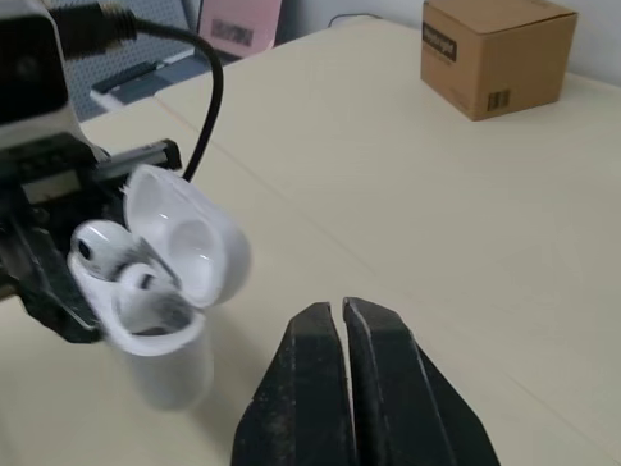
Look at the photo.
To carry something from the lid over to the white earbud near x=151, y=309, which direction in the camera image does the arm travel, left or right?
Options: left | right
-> left
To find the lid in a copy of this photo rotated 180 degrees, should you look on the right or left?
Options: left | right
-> left
